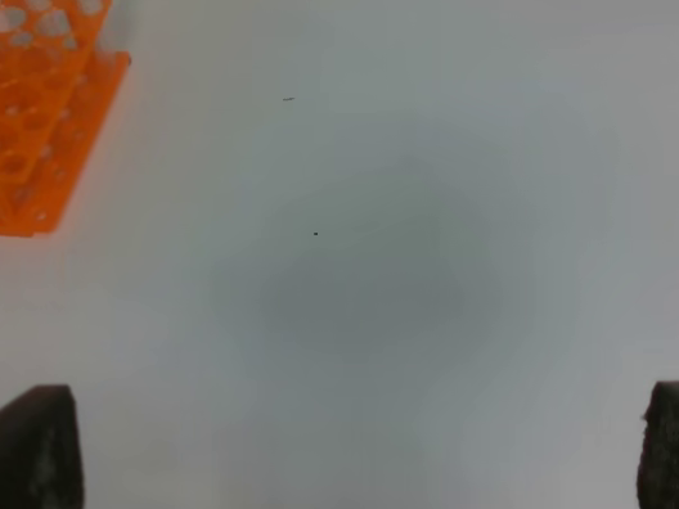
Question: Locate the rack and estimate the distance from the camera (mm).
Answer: <0, 95>, 445 mm

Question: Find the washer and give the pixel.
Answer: Washer not found.

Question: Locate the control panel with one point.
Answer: No control panel in view.

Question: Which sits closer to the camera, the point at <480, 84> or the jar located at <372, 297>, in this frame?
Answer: Not in the image.

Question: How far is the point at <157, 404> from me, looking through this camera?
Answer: 395 mm.

